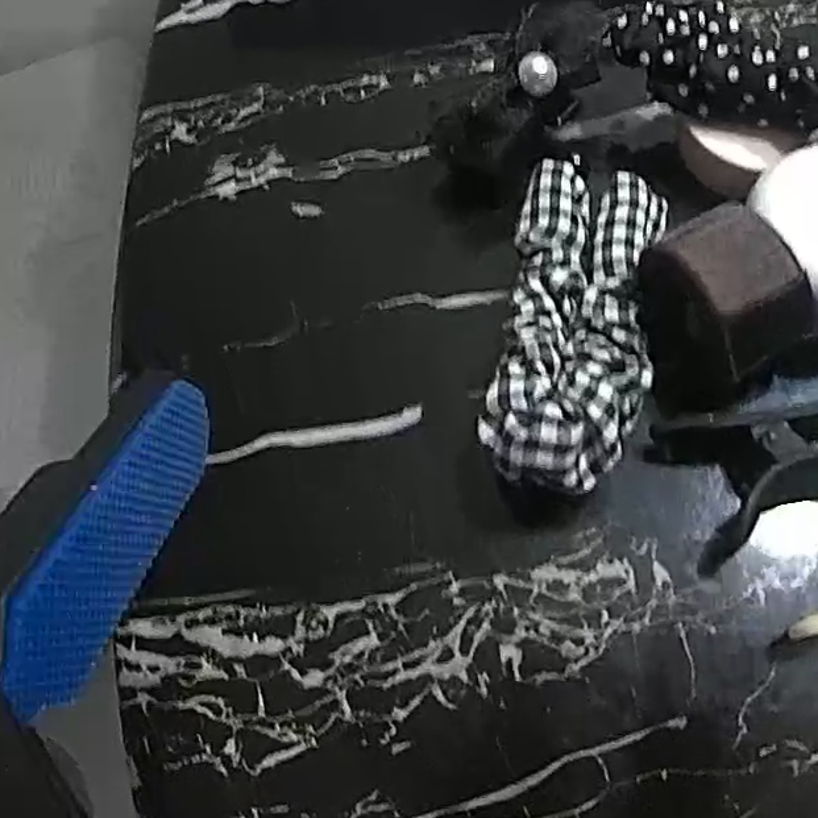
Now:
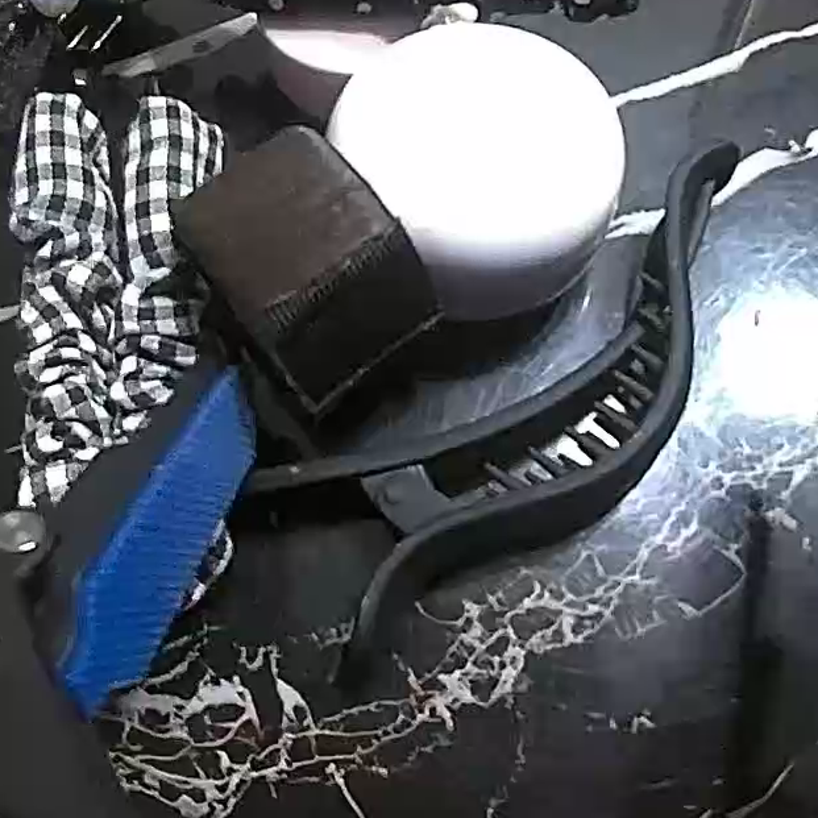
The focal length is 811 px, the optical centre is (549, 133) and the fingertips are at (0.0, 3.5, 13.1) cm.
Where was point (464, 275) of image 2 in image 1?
out of view
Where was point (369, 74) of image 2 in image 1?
[774, 173]
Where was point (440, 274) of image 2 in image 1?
out of view
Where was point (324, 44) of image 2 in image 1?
[734, 145]
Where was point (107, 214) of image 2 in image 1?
[583, 243]
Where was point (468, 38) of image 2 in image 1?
out of view
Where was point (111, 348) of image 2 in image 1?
[571, 325]
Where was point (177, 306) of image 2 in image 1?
[620, 304]
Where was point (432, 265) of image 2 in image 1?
[817, 300]
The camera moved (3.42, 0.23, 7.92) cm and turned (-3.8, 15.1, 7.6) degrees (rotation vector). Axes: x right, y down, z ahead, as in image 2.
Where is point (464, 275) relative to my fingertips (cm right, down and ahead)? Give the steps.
In image 1: out of view, so can't triangulate
Depth ~ 12.0 cm
Right of the camera = (x - centre x) * depth / focal length = (464 - 549) * 12.0 / 811 = -1.3 cm
Down from the camera = (y - centre y) * depth / focal length = (275 - 133) * 12.0 / 811 = 2.1 cm
Offset = (right, down, depth) - fingertips = (-1.3, 2.1, 12.0) - (0.0, 3.5, 13.1) = (-1.3, -1.4, -1.1) cm
Between the fingers? maybe
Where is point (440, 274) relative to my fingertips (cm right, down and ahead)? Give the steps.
In image 1: out of view, so can't triangulate
Depth ~ 11.9 cm
Right of the camera = (x - centre x) * depth / focal length = (440 - 549) * 11.9 / 811 = -1.6 cm
Down from the camera = (y - centre y) * depth / focal length = (274 - 133) * 11.9 / 811 = 2.1 cm
Offset = (right, down, depth) - fingertips = (-1.6, 2.1, 11.9) - (0.0, 3.5, 13.1) = (-1.6, -1.4, -1.2) cm
Between the fingers? maybe
